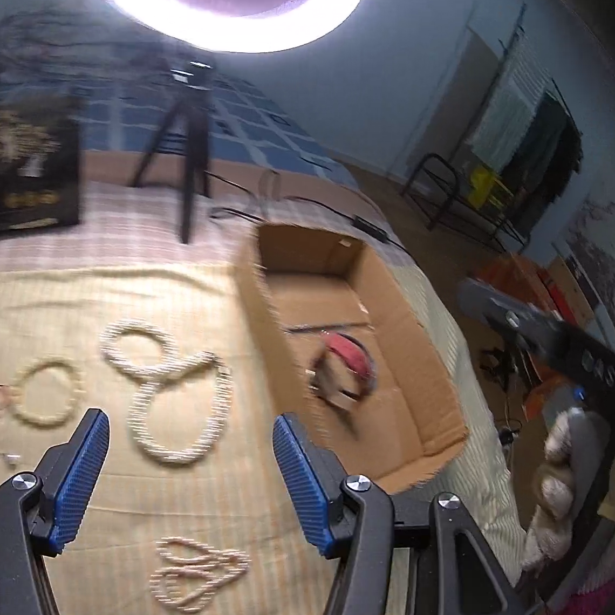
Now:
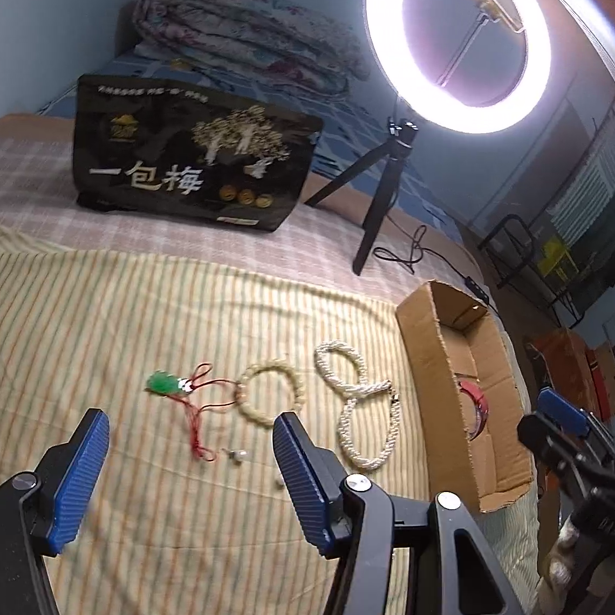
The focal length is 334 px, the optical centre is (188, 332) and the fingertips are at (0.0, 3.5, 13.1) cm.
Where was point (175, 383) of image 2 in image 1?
out of view
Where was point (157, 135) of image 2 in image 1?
out of view
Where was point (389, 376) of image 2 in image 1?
[213, 347]
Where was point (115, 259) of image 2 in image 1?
out of view
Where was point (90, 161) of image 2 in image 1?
out of view
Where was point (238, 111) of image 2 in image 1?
out of view
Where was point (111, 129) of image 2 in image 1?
out of view
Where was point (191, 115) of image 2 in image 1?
out of view
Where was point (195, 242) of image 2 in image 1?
out of view
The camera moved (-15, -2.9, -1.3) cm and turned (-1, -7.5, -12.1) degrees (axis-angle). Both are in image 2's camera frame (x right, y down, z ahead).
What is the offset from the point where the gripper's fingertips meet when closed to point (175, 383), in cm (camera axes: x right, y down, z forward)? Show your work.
In image 1: out of view, so can't triangulate
Depth by eye ≈ 24.7 cm
Right of the camera = (x - centre x) * depth / focal length = (175 - 188) * 24.7 / 334 = -1.0 cm
Down from the camera = (y - centre y) * depth / focal length = (383 - 332) * 24.7 / 334 = 3.8 cm
Offset = (right, down, depth) - fingertips = (-1.0, 3.8, 24.7) - (0.0, 3.5, 13.1) = (-1.0, 0.3, 11.6) cm
Between the fingers? no
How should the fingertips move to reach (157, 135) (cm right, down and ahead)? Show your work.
In image 1: out of view, so can't triangulate
Depth by eye ≈ 26.7 cm
Right of the camera ≈ -2.8 cm
Down from the camera ≈ -18.1 cm
Offset = (right, down, depth) - fingertips = (-2.8, -18.1, 26.7) - (0.0, 3.5, 13.1) = (-2.8, -21.6, 13.6) cm
Between the fingers? no
